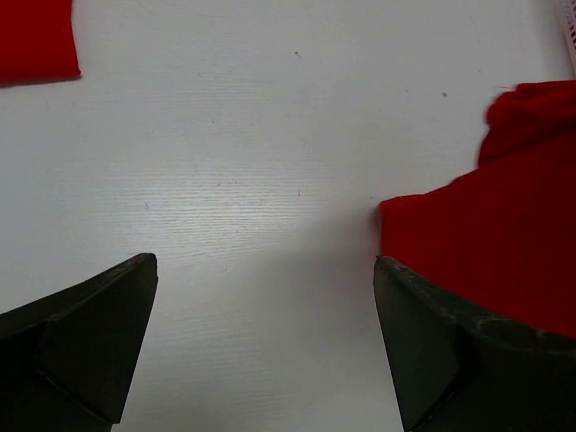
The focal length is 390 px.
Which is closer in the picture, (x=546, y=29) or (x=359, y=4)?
(x=359, y=4)

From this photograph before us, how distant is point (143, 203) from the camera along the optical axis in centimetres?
40.4

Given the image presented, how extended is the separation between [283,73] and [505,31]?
1.163 ft

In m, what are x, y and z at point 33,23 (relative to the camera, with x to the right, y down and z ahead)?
(-0.251, -0.190, 0.378)

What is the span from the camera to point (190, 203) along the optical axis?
16.39 inches

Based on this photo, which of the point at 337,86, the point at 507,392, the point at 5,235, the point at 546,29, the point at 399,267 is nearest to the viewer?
the point at 507,392

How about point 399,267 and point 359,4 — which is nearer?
point 399,267

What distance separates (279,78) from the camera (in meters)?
0.471

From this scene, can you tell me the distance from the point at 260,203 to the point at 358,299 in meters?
0.154

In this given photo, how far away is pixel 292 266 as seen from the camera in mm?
431

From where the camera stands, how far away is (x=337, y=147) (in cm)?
47.3

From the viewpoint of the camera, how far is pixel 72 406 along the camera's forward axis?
8.9 cm

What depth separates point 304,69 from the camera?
48.2 centimetres

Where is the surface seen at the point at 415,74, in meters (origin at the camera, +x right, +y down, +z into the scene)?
(0.168, -0.187, 0.523)

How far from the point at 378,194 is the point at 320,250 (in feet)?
0.334

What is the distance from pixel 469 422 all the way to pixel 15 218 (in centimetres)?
42.3

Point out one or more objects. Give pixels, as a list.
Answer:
- hanging shirt (515, 236)

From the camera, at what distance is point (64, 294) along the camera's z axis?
3.95 inches
